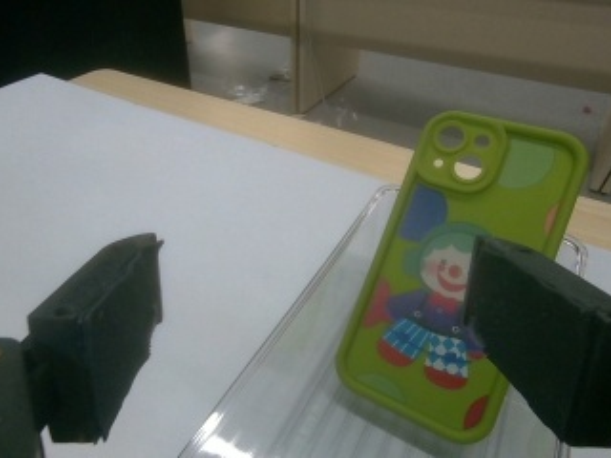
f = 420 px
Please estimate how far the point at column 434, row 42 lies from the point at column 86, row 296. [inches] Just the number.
64.8

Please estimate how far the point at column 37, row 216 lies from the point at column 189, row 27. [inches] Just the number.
112.5

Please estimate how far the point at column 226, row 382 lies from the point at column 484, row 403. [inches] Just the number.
5.0

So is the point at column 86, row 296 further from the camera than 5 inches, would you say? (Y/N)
N

